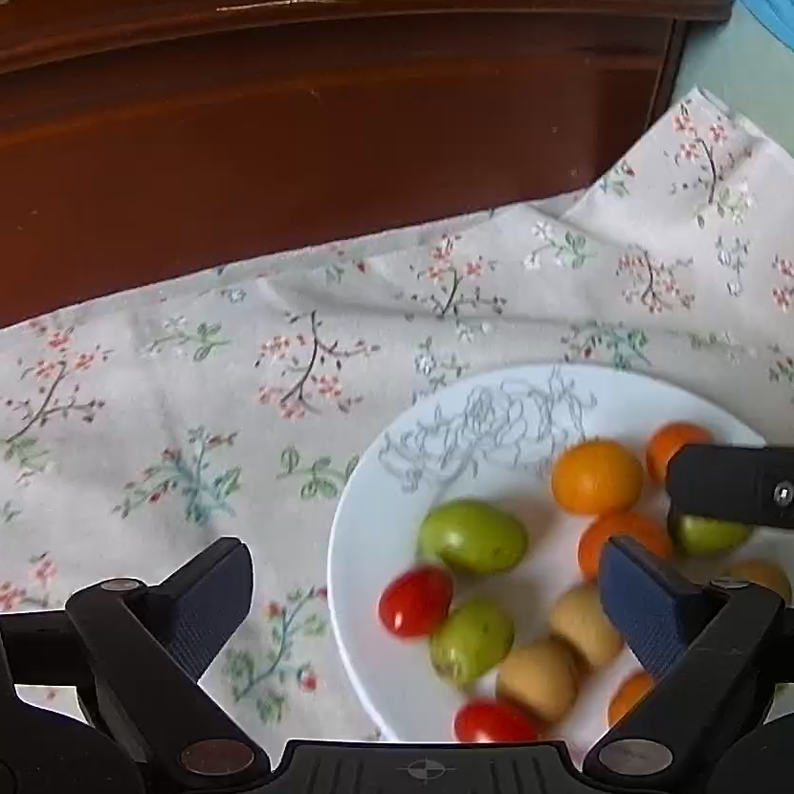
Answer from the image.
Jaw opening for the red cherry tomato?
Roughly 27 mm
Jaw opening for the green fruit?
Roughly 26 mm
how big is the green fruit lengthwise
Roughly 37 mm
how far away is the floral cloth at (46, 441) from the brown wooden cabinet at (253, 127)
Roughly 162 mm
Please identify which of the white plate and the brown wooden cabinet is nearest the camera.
The white plate
